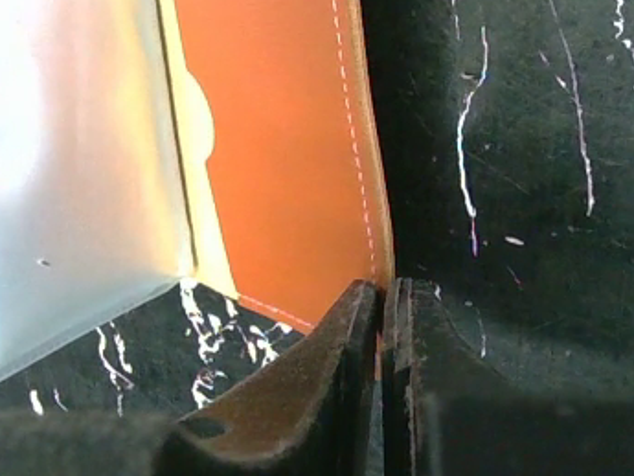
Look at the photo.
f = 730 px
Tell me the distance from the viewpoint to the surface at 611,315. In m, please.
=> 0.162 m.
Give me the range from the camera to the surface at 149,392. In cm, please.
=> 24.7 cm.
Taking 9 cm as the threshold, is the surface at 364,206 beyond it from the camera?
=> Yes.
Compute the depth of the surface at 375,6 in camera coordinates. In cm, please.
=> 16.1 cm.
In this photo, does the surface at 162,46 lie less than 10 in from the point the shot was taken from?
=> Yes.
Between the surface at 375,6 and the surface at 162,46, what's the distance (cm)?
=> 5.2 cm.
